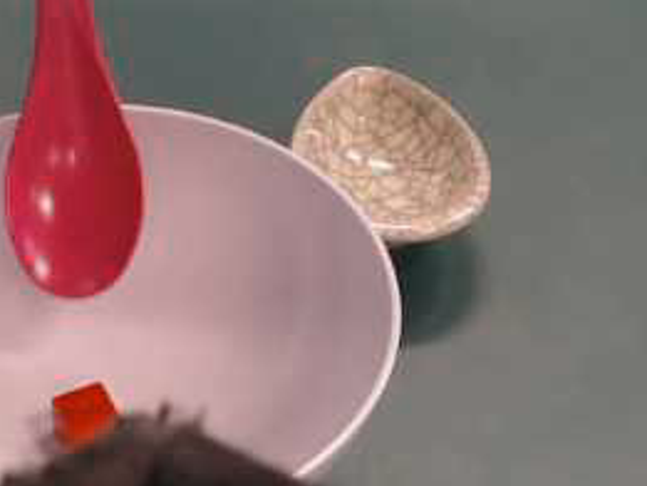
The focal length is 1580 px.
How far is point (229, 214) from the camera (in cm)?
39.8
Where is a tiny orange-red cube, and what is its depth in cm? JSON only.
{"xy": [83, 412], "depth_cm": 38.2}
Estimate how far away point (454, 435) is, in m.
0.398
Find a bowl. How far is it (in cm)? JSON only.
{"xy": [249, 321], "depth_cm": 39.6}
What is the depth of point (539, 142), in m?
0.472
